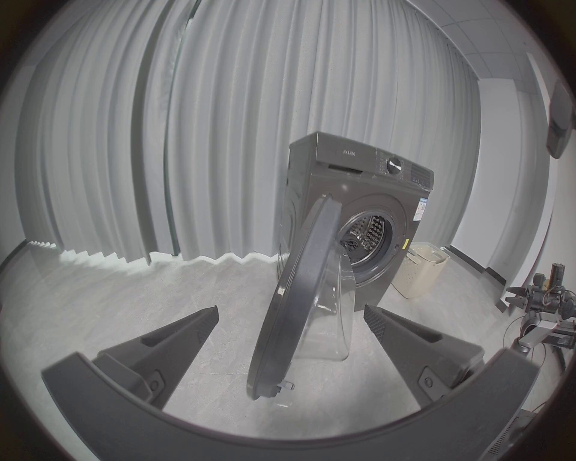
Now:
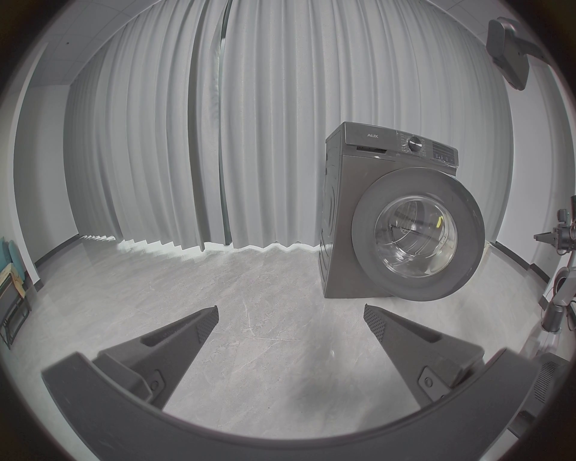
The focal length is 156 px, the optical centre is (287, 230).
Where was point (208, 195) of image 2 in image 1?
[151, 201]
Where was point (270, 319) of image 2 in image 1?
[228, 350]
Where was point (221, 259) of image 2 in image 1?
[169, 275]
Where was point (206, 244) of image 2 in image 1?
[153, 255]
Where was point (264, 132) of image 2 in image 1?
[219, 128]
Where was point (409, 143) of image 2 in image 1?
[388, 164]
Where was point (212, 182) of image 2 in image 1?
[156, 185]
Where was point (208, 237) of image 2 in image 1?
[154, 246]
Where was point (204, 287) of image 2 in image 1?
[152, 313]
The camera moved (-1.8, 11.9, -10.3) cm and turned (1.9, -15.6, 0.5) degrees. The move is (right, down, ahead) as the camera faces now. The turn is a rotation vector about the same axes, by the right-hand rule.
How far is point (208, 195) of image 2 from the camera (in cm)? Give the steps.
Same point in image 1: (151, 201)
Lens distortion: too large to triangulate
Depth by eye ≈ 109.2 cm
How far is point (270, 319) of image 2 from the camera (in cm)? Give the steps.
Same point in image 1: (228, 350)
Lens distortion: too large to triangulate
Depth by eye ≈ 68.9 cm
